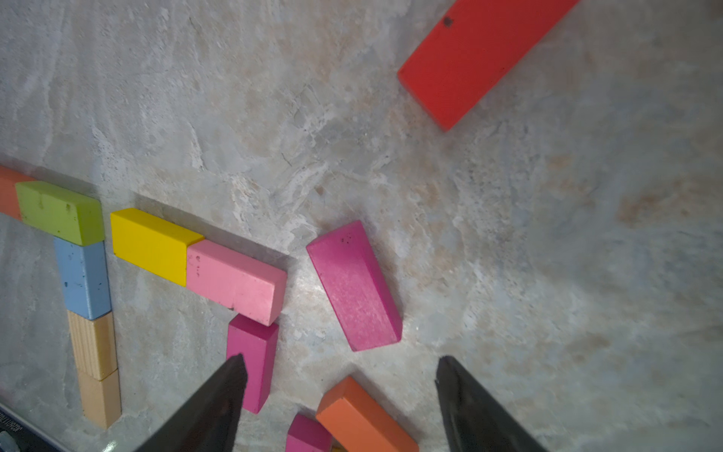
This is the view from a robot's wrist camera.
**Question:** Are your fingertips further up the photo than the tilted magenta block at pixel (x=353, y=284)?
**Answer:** no

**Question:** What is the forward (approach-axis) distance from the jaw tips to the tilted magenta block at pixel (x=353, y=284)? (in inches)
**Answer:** 1.6 in

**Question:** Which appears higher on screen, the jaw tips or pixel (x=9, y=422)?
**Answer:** the jaw tips

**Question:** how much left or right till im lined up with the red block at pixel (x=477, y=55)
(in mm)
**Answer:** 48 mm right

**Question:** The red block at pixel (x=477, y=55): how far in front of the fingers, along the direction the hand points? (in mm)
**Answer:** 48 mm

